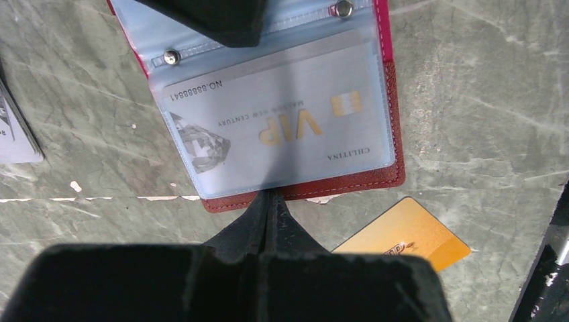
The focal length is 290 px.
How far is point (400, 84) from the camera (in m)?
0.121
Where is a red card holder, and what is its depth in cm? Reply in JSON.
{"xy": [386, 177], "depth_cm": 13.5}
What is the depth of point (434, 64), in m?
0.116
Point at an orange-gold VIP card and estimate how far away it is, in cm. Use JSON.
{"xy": [406, 231], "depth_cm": 15.6}
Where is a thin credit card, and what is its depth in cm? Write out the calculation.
Pixel: (277, 119)
Opposite edges: (181, 149), (381, 95)
Size in pixels = √((381 − 181)² + (149 − 95)²) = 207 px
Real size ≈ 8.9 cm
Depth = focal length × real size ÷ size in pixels = 290 × 8.9 ÷ 207 = 12.5 cm
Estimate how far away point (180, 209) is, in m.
0.166
